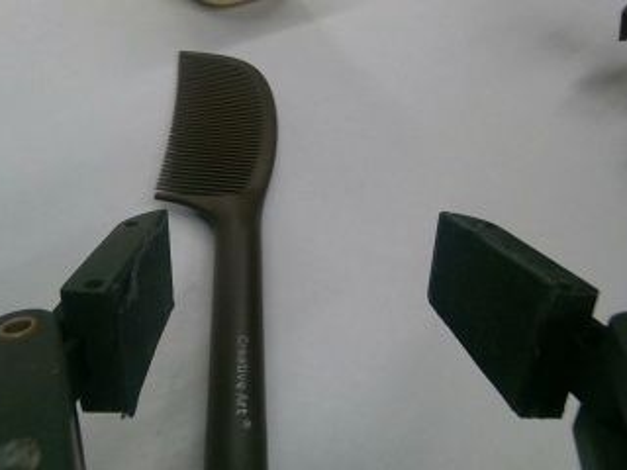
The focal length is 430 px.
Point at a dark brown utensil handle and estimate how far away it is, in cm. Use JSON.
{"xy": [236, 427], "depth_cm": 12.7}
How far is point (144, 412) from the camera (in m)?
0.14
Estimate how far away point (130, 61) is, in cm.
22.3
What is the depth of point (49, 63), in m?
0.21
